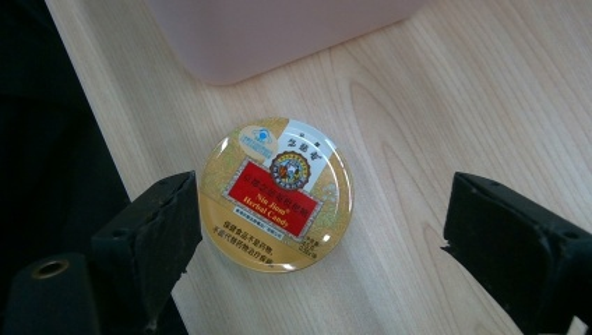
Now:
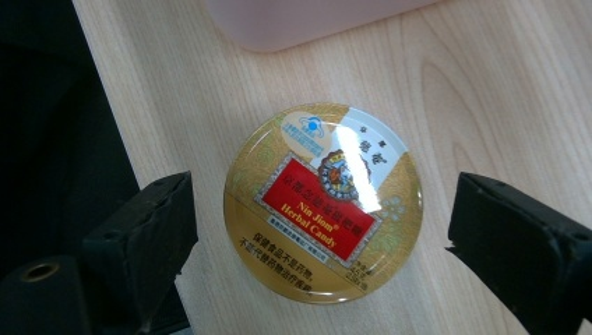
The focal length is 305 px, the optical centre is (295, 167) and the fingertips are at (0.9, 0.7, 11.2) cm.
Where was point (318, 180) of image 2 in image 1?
[270, 176]
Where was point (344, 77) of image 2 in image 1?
[289, 99]
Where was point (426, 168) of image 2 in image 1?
[362, 163]
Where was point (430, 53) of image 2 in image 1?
[355, 75]
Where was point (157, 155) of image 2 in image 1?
[143, 172]
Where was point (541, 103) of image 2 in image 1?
[445, 106]
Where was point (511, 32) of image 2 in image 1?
[416, 55]
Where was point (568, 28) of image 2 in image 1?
[458, 49]
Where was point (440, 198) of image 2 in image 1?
[375, 187]
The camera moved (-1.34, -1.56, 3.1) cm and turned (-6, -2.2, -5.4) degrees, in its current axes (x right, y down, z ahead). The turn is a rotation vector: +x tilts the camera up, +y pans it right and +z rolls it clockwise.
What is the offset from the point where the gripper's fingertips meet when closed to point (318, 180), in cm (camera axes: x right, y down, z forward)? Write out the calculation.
Match in image 1: (270, 176)
Lens distortion: small
Without the rotation = (270, 176) rotated by (6, 2.2, 5.4) degrees = (282, 142)
Shift in y = 142 - 180 = -38 px
Pixels from centre = 142 - 167 = -25 px
Depth = (focal length * move down - pixels from centre * move ahead) / shift = (305 * (-1.56) - (-25) * 3.1) / (-38) = (-475.8 - (-77.5)) / (-38) = -398.3 / (-38) = 10.5 cm
Right of the camera = (x - centre x) * depth / focal length = (318 - 295) * 10.5 / 305 = 0.8 cm
Down from the camera = (y - centre y) * depth / focal length = (180 - 167) * 10.5 / 305 = 0.4 cm
From the fingertips = (right, down, depth) - fingertips = (0.8, 0.4, 10.5) - (0.9, 0.7, 11.2) = (-0.1, -0.3, -0.7) cm
Would the fingertips close on that exact spot? yes
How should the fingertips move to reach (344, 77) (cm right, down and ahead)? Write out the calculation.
Match in image 1: (289, 99)
Lens distortion: small
Without the rotation = (289, 99) rotated by (6, 2.2, 5.4) degrees = (309, 65)
Shift in x = 309 - 344 = -35 px
Pixels from centre = 309 - 295 = 14 px
Depth = (focal length * move right - pixels from centre * move ahead) / shift = (305 * (-1.34) - 14 * 3.1) / (-35) = (-408.7 - 43.4) / (-35) = -452.1 / (-35) = 12.9 cm
Right of the camera = (x - centre x) * depth / focal length = (344 - 295) * 12.9 / 305 = 2.1 cm
Down from the camera = (y - centre y) * depth / focal length = (77 - 167) * 12.9 / 305 = -3.8 cm
From the fingertips = (right, down, depth) - fingertips = (2.1, -3.8, 12.9) - (0.9, 0.7, 11.2) = (1.2, -4.5, 1.7) cm
Would the fingertips close on that exact spot? no
